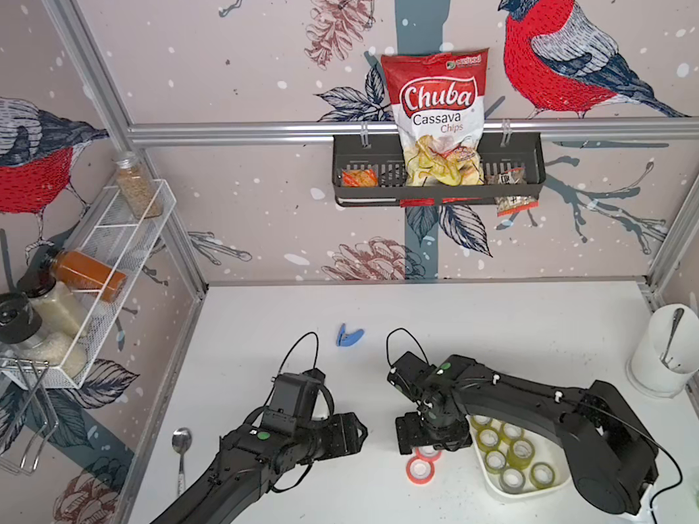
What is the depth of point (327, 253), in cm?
122.1
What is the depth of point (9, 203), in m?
0.70
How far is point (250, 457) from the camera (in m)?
0.58
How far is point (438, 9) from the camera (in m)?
0.82
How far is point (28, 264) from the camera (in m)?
0.73
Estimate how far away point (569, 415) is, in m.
0.55
